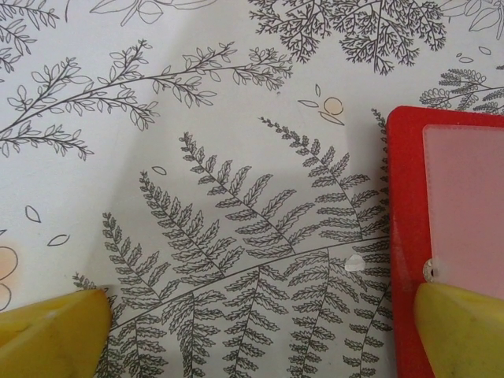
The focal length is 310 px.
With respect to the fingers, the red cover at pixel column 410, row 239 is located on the right.
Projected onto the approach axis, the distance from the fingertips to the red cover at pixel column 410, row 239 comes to 12 mm.
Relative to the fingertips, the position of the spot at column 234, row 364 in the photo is lower.
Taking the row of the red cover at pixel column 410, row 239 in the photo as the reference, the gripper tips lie below it.
